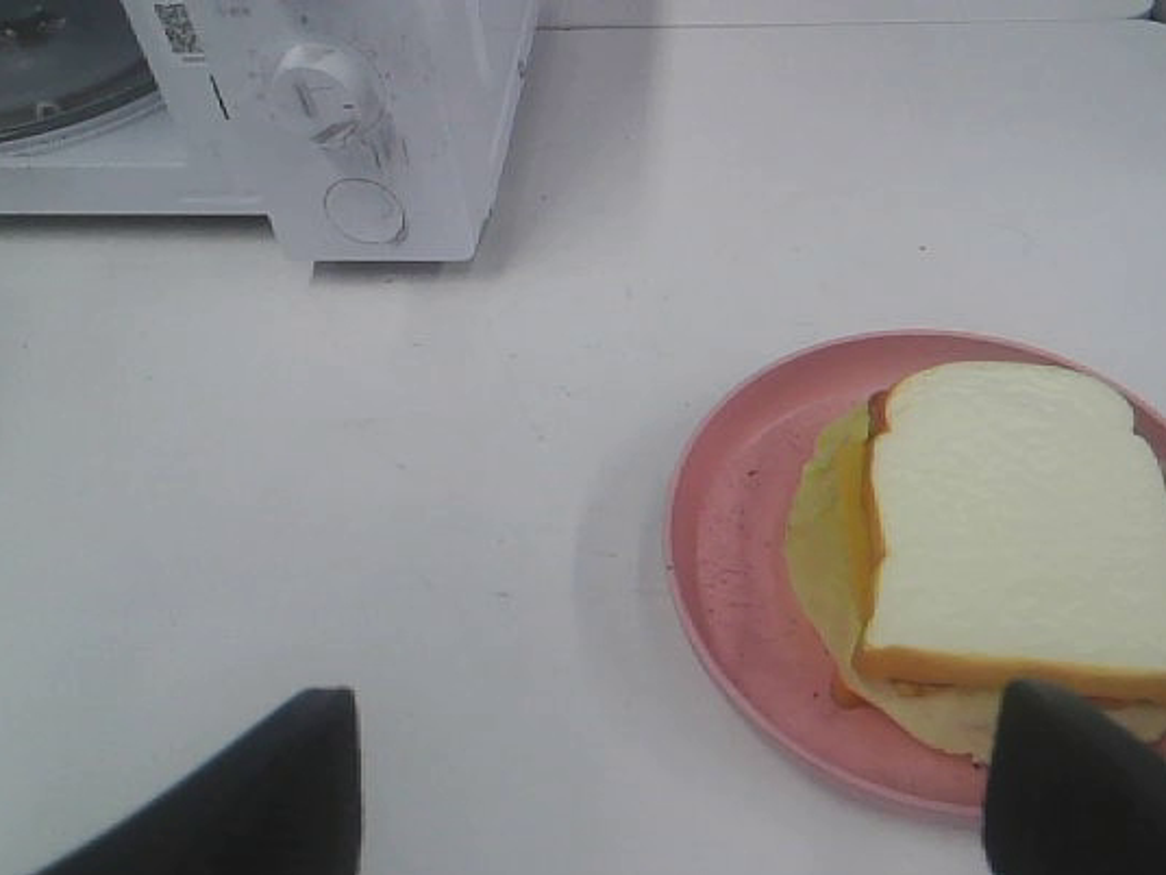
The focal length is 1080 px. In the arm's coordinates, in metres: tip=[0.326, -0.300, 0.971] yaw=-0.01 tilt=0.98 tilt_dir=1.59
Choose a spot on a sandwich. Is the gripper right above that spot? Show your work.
Sandwich: at (1034, 534)
Where the gripper would land: below the image
Offset right in the image ≈ 0.120 m
Offset up in the image ≈ 0.153 m
Image right, in the arm's axes = (cos(yaw), sin(yaw)) = (cos(-0.01), sin(-0.01)) = (1.000, -0.010)
Image up, in the arm's axes = (-sin(yaw), cos(yaw)) = (0.010, 1.000)
Move = offset right × image right + offset up × image up = 0.120 × (1.000, -0.010) + 0.153 × (0.010, 1.000) = (0.122, 0.152) m
Goal = tip + move = (0.326, -0.300) + (0.122, 0.152) = (0.448, -0.148) m
Length of the move = √(0.122² + 0.152²) = 0.195 m
Lined up (within 0.02 m)? 0.195 ≥ 0.02, so no
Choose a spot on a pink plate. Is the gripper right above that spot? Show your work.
Pink plate: at (732, 523)
Where the gripper would land: below the image
Offset right in the image ≈ 0.021 m
Offset up in the image ≈ 0.192 m
Image right, in the arm's axes = (cos(yaw), sin(yaw)) = (cos(-0.01), sin(-0.01)) = (1.000, -0.010)
Image up, in the arm's axes = (-sin(yaw), cos(yaw)) = (0.010, 1.000)
Move = offset right × image right + offset up × image up = 0.021 × (1.000, -0.010) + 0.192 × (0.010, 1.000) = (0.023, 0.192) m
Goal = tip + move = (0.326, -0.300) + (0.023, 0.192) = (0.349, -0.108) m
Length of the move = √(0.023² + 0.192²) = 0.193 m
Lined up (within 0.02 m)? 0.193 ≥ 0.02, so no
